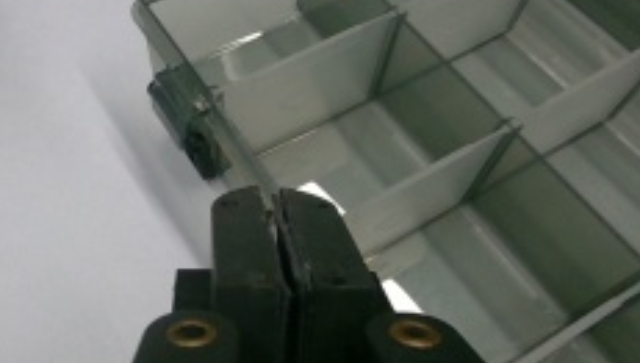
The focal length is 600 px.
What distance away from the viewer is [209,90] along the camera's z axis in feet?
0.529

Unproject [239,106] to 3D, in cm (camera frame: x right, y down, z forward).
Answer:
(-2.3, -2.1, 17.2)

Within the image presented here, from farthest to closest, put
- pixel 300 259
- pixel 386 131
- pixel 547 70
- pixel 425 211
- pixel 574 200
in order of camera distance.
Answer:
1. pixel 547 70
2. pixel 386 131
3. pixel 425 211
4. pixel 574 200
5. pixel 300 259

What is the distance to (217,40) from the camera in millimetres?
216

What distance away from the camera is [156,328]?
70 millimetres

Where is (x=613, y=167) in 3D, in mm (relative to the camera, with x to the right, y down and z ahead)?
(94, -4, 215)

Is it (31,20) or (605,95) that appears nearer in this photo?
(605,95)

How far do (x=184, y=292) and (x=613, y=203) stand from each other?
0.167 metres

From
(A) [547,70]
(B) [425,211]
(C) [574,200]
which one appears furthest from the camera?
(A) [547,70]

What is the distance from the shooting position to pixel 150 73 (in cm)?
21.5

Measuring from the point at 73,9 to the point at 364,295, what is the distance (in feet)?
0.654

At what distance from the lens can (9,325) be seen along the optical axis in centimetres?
16.1

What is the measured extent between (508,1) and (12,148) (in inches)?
6.98

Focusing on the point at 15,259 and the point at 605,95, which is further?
the point at 605,95

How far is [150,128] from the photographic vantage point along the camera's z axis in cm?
20.3

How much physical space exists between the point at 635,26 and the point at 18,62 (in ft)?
0.678

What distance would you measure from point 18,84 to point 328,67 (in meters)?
0.114

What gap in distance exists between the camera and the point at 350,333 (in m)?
0.079

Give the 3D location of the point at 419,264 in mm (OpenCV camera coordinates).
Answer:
(29, 25, 188)

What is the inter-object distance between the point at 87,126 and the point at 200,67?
46mm

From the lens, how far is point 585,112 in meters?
0.199

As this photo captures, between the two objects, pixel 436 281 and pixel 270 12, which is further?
pixel 270 12

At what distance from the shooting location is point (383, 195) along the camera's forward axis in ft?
0.497
